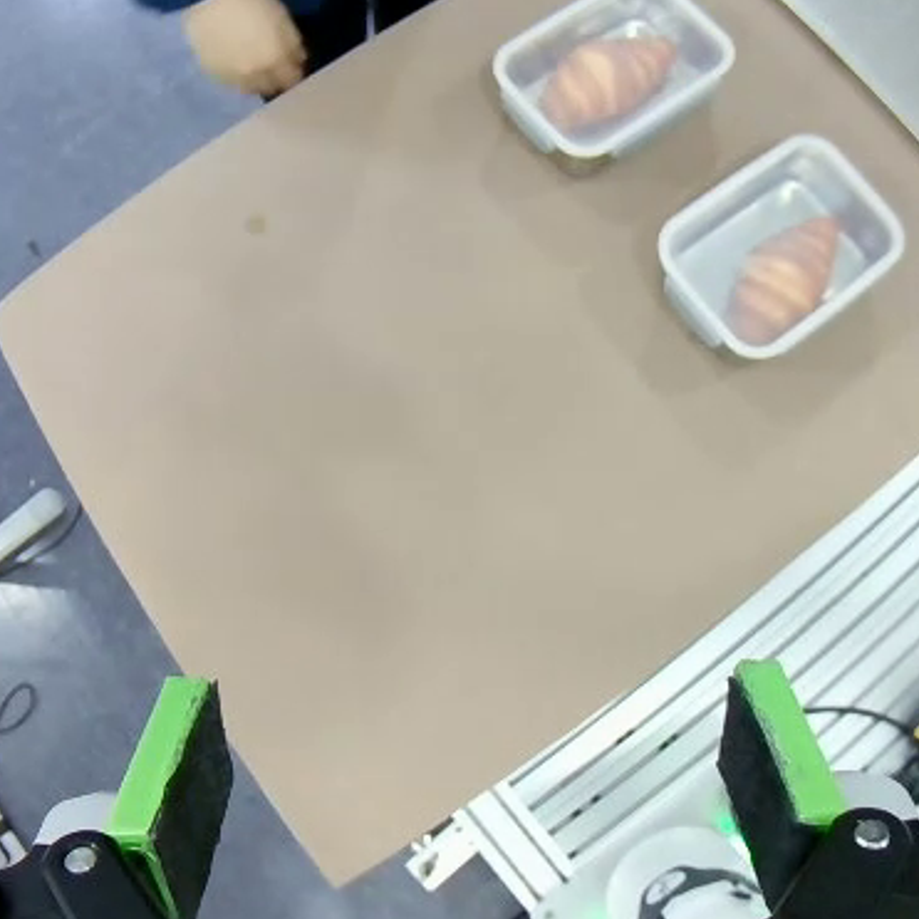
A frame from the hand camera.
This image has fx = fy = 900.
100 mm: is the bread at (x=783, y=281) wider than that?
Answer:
No
